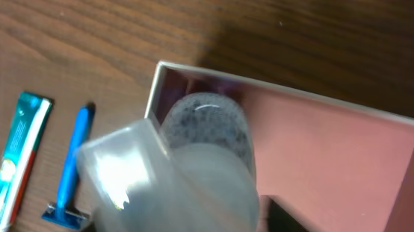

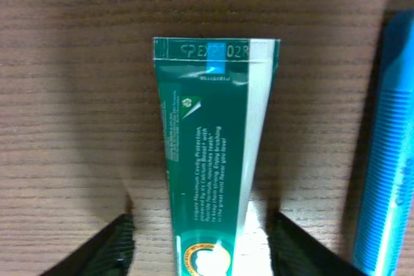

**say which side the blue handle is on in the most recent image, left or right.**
Right.

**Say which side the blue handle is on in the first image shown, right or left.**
Left.

